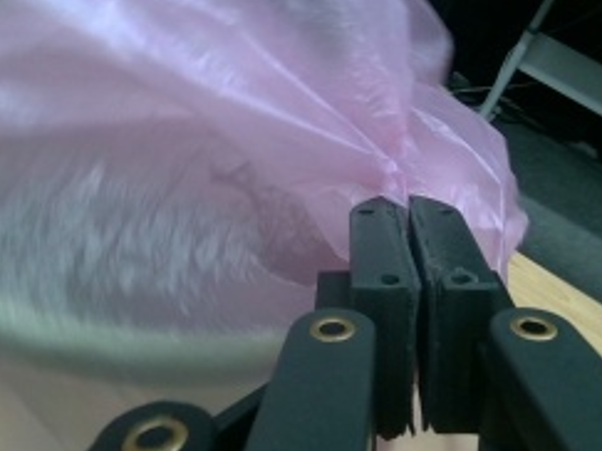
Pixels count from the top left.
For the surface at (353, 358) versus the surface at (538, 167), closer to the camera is the surface at (353, 358).
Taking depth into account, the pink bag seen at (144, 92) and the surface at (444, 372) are 146 mm apart.
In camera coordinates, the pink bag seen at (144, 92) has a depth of 187 mm.
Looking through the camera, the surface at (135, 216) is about 196 mm away.
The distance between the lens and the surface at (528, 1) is 1654 mm.
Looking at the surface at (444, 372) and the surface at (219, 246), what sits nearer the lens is the surface at (444, 372).
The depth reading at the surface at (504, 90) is 1796 mm.
